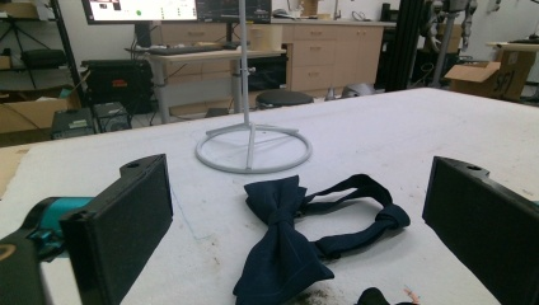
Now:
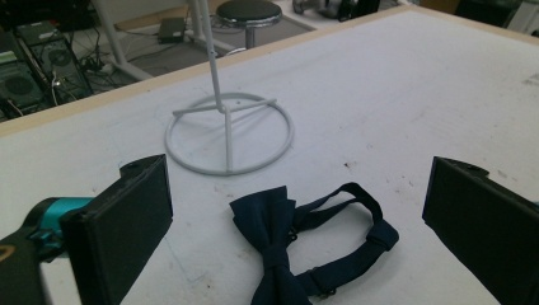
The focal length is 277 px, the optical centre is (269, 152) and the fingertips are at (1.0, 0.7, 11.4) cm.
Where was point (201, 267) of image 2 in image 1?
[209, 230]
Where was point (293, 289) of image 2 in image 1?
[293, 238]
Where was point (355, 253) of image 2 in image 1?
[362, 231]
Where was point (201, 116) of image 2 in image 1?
[230, 138]
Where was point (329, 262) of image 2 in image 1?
[336, 235]
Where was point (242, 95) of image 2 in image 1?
[268, 127]
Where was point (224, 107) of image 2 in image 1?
[250, 123]
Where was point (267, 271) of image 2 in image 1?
[271, 227]
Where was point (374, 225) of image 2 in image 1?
[383, 208]
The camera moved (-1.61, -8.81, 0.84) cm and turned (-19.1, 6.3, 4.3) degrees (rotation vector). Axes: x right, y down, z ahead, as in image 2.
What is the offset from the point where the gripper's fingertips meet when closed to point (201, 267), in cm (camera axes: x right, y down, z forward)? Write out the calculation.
Match in image 1: (209, 230)
Lens distortion: small
Without the rotation = (209, 230) rotated by (19.1, -6.3, -4.3) degrees = (182, 142)
Parallax in y = 142 − 267 = -125 px
Pixels from centre = 142 − 152 = -10 px
Depth = (focal length × move down − pixels from centre × move ahead) / parallax = (277 × (-8.81) − (-10) × 0.84) / (-125) = (-2440.37 − (-8.4)) / (-125) = -2431.97 / (-125) = 19.5 cm
Right of the camera = (x − centre x) × depth / focal length = (201 − 269) × 19.5 / 277 = -4.8 cm
Down from the camera = (y − centre y) × depth / focal length = (267 − 152) × 19.5 / 277 = 8.1 cm
Offset = (right, down, depth) − fingertips = (-4.8, 8.1, 19.5) − (1.0, 0.7, 11.4) = (-5.8, 7.4, 8.1) cm
If I closed now, would that point be between the fingertips? no
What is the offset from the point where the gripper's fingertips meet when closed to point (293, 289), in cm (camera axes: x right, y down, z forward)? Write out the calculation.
Match in image 1: (293, 238)
Lens distortion: small
Without the rotation = (293, 238) rotated by (19.1, -6.3, -4.3) degrees = (265, 142)
Parallax in y = 142 − 289 = -147 px
Pixels from centre = 142 − 152 = -10 px
Depth = (focal length × move down − pixels from centre × move ahead) / parallax = (277 × (-8.81) − (-10) × 0.84) / (-147) = (-2440.37 − (-8.4)) / (-147) = -2431.97 / (-147) = 16.5 cm
Right of the camera = (x − centre x) × depth / focal length = (293 − 269) × 16.5 / 277 = 1.4 cm
Down from the camera = (y − centre y) × depth / focal length = (289 − 152) × 16.5 / 277 = 8.2 cm
Offset = (right, down, depth) − fingertips = (1.4, 8.2, 16.5) − (1.0, 0.7, 11.4) = (0.4, 7.5, 5.1) cm
If I closed now, would that point be between the fingertips? no
